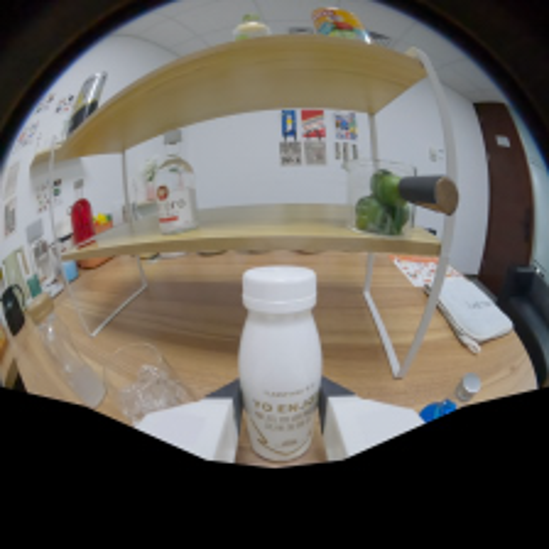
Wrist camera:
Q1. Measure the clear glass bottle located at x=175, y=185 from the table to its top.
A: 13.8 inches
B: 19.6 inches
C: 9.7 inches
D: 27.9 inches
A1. C

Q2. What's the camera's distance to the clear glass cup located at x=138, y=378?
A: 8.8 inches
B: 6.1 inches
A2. B

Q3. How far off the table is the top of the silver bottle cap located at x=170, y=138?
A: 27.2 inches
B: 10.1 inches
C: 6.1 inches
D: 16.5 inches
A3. B

